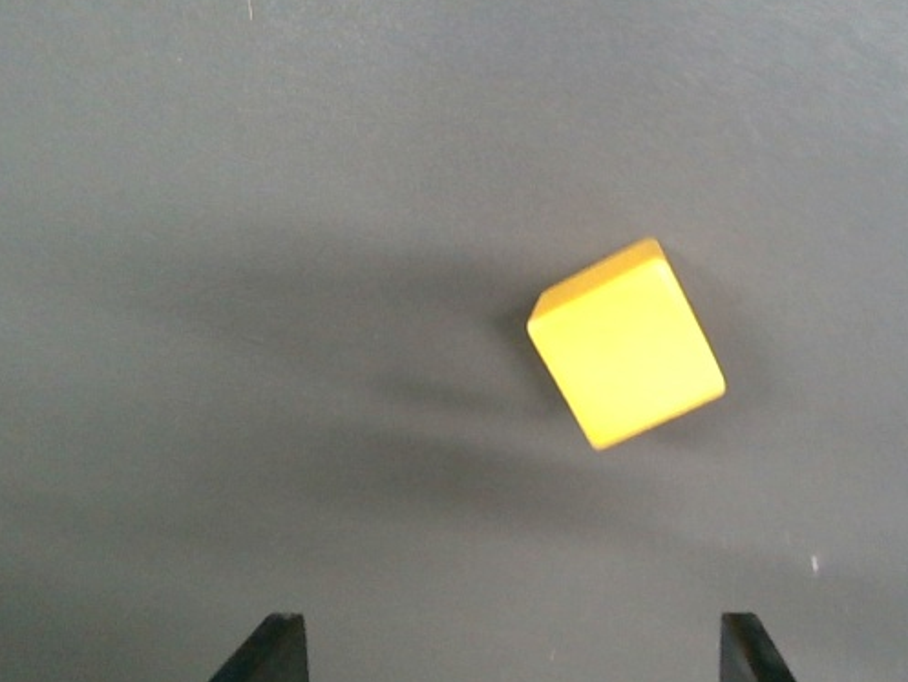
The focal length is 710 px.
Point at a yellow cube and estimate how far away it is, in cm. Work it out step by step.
Pixel: (616, 331)
Edge pixels: (555, 381), (691, 313)
Apparent span = √((691 - 555)² + (381 - 313)²) = 152 px
Physical span ≈ 4.9 cm
Distance from the camera = focal length · physical span / apparent span = 710 · 4.9 / 152 = 22.9 cm
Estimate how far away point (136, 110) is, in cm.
26.4
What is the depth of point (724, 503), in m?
0.30
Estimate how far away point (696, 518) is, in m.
0.30
